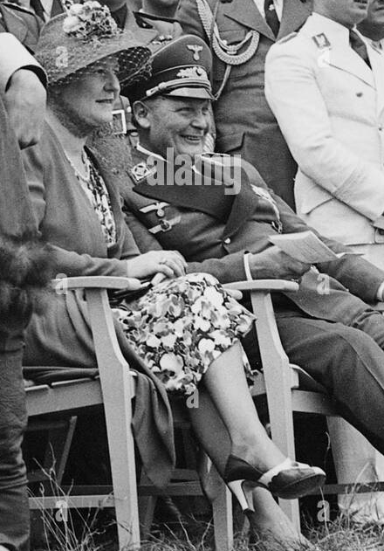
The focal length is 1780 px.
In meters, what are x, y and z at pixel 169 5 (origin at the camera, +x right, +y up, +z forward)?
(-0.08, 1.00, 6.55)

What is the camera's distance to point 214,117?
5.88 m

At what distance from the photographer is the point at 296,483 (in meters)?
4.60

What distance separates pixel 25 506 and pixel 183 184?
77.1 inches

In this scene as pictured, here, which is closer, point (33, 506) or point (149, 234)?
point (33, 506)

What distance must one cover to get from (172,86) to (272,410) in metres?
1.12

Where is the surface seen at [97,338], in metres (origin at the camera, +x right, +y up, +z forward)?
(-0.25, -0.17, 4.70)

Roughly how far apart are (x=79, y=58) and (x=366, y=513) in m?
1.61

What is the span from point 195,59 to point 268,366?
3.52 feet

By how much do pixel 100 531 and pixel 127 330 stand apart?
0.58 meters

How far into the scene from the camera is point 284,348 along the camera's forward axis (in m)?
5.30

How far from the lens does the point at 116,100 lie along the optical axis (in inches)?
212

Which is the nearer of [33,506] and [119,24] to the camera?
[33,506]

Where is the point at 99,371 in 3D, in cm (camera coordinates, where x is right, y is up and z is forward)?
(-24, -25, 469)

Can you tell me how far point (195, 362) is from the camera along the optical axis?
4.85m

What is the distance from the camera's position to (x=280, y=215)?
566 cm

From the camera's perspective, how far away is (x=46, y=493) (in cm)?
475

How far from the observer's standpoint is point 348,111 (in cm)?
579

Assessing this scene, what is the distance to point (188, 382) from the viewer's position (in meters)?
4.83

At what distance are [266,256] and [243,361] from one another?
0.54 meters

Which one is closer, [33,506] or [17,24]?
[33,506]
